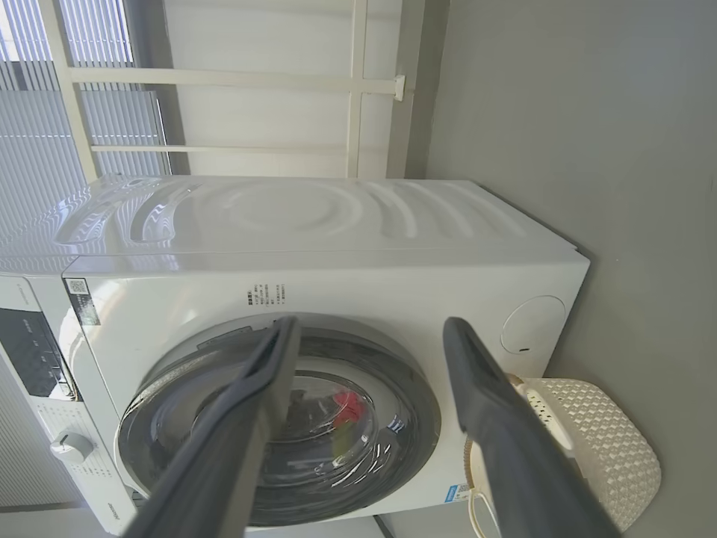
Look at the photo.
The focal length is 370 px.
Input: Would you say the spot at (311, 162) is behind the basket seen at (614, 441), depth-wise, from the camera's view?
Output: yes
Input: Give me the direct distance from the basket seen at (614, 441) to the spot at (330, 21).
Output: 1105 millimetres
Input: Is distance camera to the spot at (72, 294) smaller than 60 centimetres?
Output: yes
